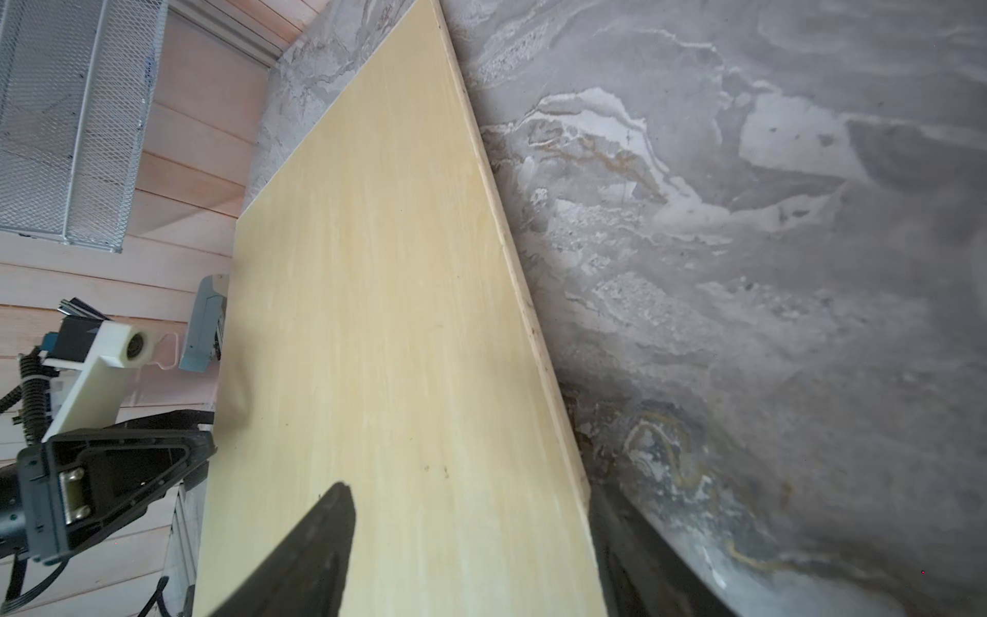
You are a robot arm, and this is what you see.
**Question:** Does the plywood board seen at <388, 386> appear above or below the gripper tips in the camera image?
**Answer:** above

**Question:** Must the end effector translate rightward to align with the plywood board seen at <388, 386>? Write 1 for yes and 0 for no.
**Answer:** 0

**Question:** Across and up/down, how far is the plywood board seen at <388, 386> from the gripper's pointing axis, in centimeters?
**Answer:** left 4.4, then down 2.5

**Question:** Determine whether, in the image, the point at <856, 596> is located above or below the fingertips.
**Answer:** below

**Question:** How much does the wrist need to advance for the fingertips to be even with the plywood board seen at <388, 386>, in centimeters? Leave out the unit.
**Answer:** 7.7

